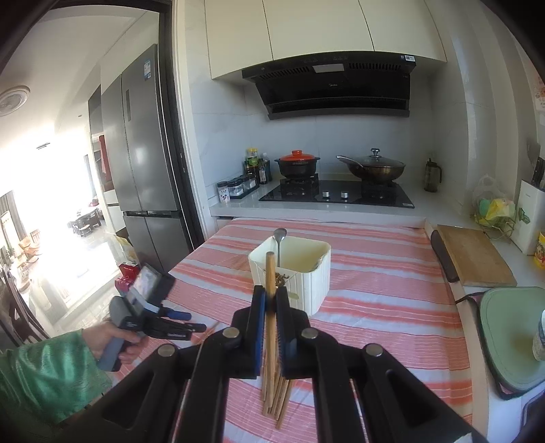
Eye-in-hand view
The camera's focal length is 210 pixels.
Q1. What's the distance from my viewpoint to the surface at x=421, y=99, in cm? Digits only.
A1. 80.9

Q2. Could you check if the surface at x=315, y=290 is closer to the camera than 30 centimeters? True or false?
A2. false

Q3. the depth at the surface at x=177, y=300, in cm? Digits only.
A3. 52.3

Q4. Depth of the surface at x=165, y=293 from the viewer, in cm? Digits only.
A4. 28.3

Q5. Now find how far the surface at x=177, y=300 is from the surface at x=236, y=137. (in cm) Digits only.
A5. 107.8

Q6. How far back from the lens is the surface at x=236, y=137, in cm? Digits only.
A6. 123.4

